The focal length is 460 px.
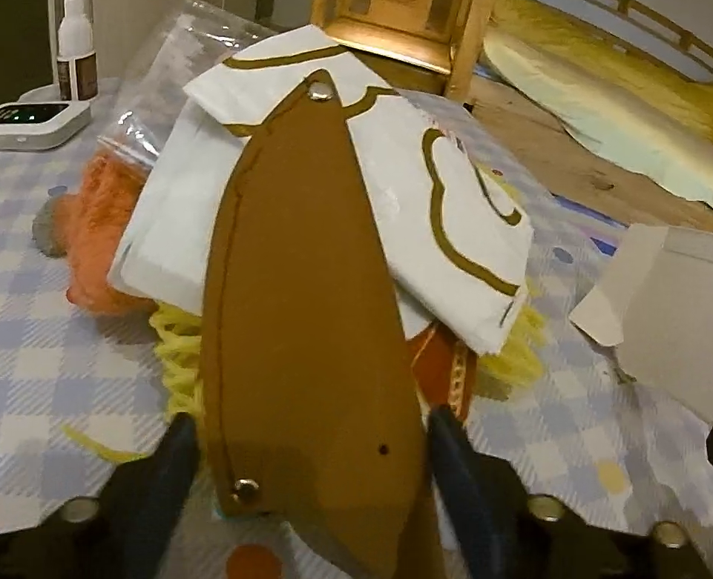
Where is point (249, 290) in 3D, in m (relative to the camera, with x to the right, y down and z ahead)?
(-0.026, 0.000, 0.108)

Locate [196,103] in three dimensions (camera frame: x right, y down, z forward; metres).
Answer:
(-0.049, -0.059, 0.129)

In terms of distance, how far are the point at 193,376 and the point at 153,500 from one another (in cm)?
4.1

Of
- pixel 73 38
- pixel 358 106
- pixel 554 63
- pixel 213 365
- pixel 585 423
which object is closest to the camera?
pixel 213 365

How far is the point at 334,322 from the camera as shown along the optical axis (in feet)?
0.360

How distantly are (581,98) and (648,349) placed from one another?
120.9cm

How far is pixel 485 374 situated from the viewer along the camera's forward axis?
178mm

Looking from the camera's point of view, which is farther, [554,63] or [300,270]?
[554,63]

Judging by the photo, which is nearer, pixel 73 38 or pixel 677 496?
pixel 677 496

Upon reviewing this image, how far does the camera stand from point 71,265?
13.7 centimetres

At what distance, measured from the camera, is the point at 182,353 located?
115mm

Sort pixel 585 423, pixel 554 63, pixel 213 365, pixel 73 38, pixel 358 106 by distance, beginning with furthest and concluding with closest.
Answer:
pixel 554 63 → pixel 73 38 → pixel 585 423 → pixel 358 106 → pixel 213 365

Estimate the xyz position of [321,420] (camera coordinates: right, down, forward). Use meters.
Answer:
(-0.008, 0.031, 0.104)

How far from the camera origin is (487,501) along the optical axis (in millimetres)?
79

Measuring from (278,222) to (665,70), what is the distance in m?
2.921

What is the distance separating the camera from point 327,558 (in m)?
0.112

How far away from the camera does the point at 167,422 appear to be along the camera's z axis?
0.133m

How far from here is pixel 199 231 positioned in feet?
0.364

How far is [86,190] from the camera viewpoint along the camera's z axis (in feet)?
0.464

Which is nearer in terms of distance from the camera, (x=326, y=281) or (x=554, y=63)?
(x=326, y=281)

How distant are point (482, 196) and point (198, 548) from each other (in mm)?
147

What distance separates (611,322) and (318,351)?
17.6cm

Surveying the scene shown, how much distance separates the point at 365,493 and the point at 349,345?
3.6 cm
